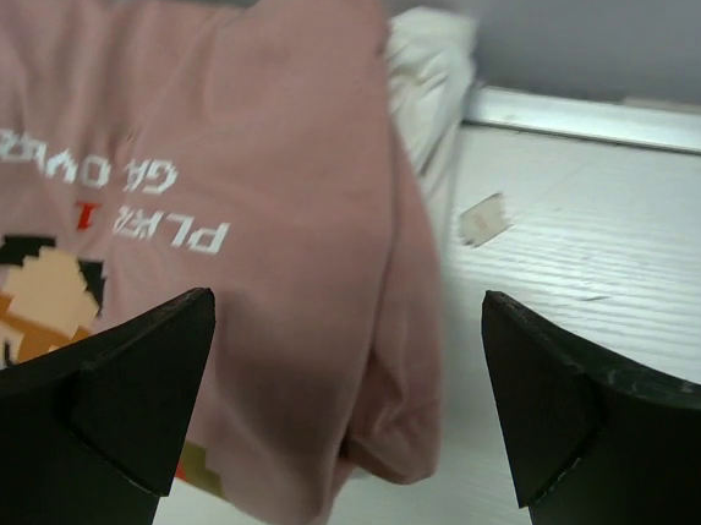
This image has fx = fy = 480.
the small pale scrap how wide
Answer: 0.029 m
Of the pink t-shirt near (225,157) and the metal rail, which has the smaller depth?
Answer: The pink t-shirt
In terms of depth, which comes first from the camera: the white t-shirt near (431,59) or the small pale scrap?
Answer: The white t-shirt
